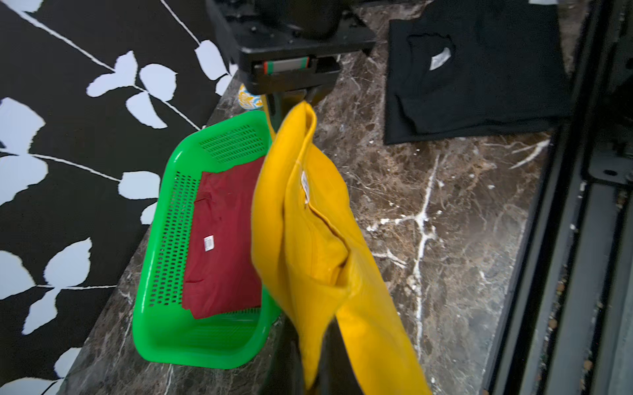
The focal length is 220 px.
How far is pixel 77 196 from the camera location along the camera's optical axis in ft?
1.50

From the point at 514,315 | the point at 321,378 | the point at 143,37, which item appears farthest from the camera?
the point at 143,37

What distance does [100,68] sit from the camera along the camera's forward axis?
438mm

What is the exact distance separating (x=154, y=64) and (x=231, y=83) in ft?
0.63

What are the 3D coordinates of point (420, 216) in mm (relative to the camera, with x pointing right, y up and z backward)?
(161, -34, -330)

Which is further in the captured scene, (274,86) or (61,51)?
(61,51)

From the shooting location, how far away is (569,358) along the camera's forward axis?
231 millimetres

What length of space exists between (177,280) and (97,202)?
0.859ft

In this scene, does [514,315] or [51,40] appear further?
[51,40]

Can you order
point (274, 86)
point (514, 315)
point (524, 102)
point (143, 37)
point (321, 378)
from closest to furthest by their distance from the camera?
point (321, 378) → point (274, 86) → point (514, 315) → point (524, 102) → point (143, 37)

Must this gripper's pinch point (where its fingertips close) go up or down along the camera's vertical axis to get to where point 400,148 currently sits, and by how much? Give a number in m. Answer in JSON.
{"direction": "up", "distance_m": 0.120}

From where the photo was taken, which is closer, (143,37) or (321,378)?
(321,378)

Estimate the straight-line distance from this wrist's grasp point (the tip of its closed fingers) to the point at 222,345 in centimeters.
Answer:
28.3

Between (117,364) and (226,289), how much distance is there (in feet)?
1.04

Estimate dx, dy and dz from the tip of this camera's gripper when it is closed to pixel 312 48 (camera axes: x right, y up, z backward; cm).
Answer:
(0.0, 13.2, -3.9)

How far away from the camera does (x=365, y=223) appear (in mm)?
359

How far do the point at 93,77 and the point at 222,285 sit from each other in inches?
17.97

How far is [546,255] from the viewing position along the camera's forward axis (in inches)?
10.32

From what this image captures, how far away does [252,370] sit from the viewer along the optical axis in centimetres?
35.3

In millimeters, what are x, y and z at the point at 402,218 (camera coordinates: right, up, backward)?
(138, -38, -339)

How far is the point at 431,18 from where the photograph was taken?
0.42 metres

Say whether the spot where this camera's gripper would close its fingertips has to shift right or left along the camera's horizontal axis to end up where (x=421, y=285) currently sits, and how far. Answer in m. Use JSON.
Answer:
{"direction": "right", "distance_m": 0.148}

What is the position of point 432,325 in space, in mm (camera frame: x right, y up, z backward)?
(154, -159, -281)

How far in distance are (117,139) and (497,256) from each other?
0.72 metres

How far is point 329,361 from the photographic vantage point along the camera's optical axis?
0.211ft

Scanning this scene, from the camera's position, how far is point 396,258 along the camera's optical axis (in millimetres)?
324

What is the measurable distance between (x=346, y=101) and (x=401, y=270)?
0.32m
